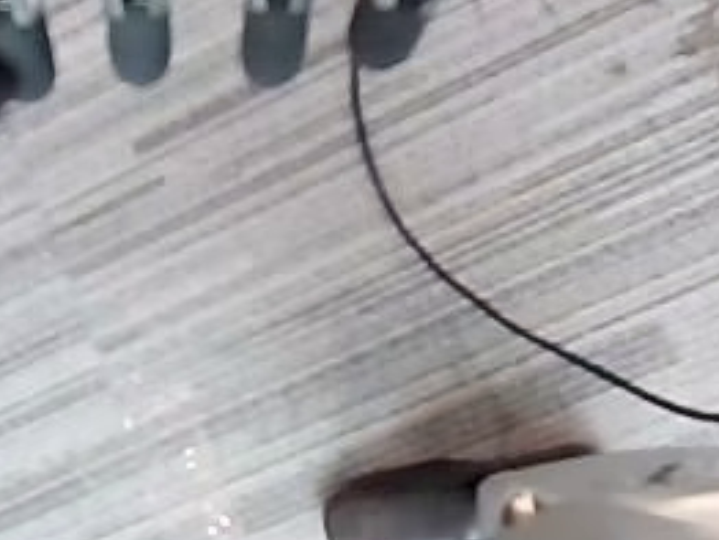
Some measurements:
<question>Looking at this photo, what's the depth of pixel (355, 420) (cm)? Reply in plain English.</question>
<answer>The camera is separated from pixel (355, 420) by 56.5 cm.</answer>
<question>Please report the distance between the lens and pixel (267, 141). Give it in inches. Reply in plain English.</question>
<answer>Pixel (267, 141) lies at roughly 22.7 in from the camera.</answer>
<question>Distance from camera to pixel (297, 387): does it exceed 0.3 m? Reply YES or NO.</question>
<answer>YES.</answer>
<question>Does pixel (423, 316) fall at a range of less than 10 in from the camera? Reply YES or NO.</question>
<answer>NO.</answer>
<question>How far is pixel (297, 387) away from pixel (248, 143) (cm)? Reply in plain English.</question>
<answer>The Euclidean distance from pixel (297, 387) to pixel (248, 143) measures 17.2 cm.</answer>
